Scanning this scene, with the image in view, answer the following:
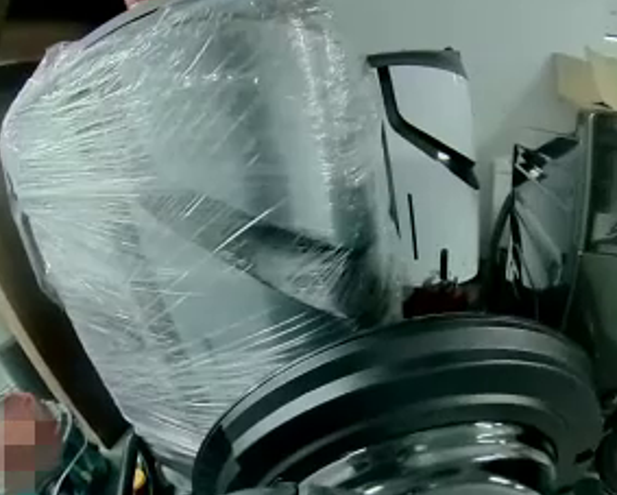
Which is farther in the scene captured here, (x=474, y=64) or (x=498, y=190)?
(x=474, y=64)

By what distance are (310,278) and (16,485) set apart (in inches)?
33.98

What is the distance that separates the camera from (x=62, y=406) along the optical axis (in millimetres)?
737

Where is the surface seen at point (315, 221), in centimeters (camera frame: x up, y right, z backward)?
(3.5, 0.9, -43.8)

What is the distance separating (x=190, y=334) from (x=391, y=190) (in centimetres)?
88.2

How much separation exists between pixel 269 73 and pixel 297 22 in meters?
0.076

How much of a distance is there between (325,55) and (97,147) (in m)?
0.326

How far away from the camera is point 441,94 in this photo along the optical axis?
3.422ft

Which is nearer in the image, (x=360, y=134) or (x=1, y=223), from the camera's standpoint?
(x=360, y=134)

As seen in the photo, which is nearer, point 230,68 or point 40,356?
point 230,68

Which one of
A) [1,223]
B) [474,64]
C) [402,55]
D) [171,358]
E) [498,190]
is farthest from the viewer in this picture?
[474,64]

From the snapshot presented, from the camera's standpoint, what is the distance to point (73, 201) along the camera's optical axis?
17.89 inches

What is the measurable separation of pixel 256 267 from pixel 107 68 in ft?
1.076

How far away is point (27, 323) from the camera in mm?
797

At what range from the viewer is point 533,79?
1.304 metres

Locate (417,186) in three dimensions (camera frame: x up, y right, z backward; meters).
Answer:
(0.216, 0.369, -1.123)

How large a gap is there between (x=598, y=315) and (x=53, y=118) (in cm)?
74.4

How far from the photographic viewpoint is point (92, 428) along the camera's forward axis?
35.90 inches

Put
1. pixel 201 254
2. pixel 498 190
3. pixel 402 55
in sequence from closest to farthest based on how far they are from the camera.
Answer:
pixel 201 254, pixel 402 55, pixel 498 190

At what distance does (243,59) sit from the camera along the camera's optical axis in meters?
0.374

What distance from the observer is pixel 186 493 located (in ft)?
2.444

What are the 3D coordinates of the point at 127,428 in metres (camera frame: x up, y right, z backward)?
(-0.666, -0.707, -1.036)

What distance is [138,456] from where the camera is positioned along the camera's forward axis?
767mm
